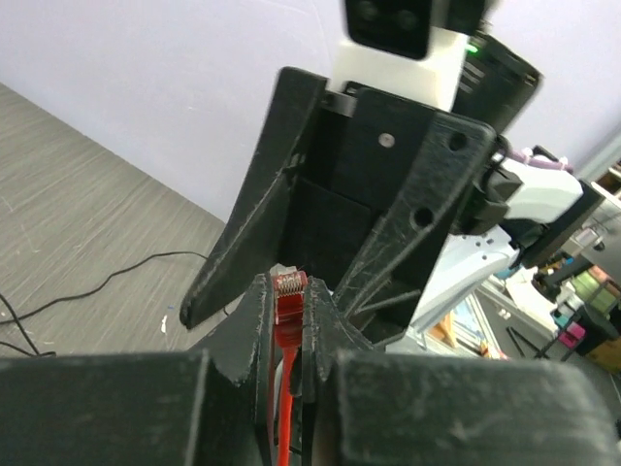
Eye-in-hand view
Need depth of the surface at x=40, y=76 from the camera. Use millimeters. ~679 millimeters
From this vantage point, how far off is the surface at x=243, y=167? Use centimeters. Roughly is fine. ~74 centimeters
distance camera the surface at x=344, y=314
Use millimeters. ~152 millimeters
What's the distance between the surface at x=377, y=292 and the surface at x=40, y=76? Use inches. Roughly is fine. ~30 inches
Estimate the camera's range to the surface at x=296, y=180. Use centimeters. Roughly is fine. ~19 centimeters
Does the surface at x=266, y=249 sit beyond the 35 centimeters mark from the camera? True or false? false
